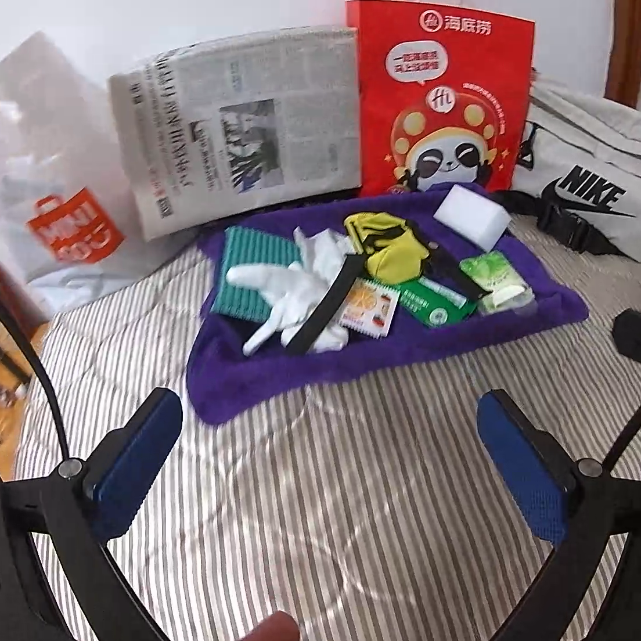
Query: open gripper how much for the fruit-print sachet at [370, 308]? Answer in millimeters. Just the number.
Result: 46
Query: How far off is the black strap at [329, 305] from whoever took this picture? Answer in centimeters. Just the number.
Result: 31.2
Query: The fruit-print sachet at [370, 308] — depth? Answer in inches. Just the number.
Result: 12.8
